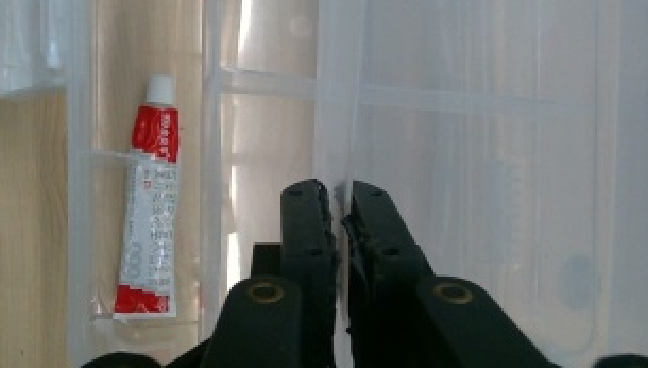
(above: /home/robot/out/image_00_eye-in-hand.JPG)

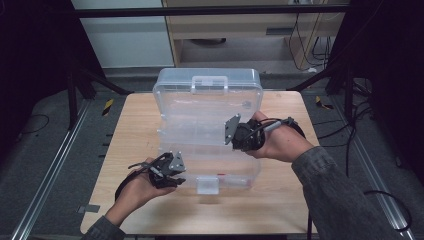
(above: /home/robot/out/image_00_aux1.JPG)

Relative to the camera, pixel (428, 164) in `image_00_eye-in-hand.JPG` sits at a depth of 21 centimeters.
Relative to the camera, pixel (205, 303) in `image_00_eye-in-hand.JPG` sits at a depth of 27 centimeters.
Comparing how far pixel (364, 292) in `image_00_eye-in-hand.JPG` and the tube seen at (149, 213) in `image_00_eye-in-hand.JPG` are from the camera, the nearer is pixel (364, 292) in `image_00_eye-in-hand.JPG`.
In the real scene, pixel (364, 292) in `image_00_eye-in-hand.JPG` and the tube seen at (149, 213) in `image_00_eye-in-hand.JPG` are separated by 19 centimeters, point to point.
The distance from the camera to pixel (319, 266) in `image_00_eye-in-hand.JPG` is 8 centimeters.
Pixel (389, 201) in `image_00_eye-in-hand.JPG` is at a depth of 10 centimeters.
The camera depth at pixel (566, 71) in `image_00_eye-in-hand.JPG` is 24 centimeters.
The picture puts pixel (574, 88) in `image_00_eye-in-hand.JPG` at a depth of 24 centimeters.
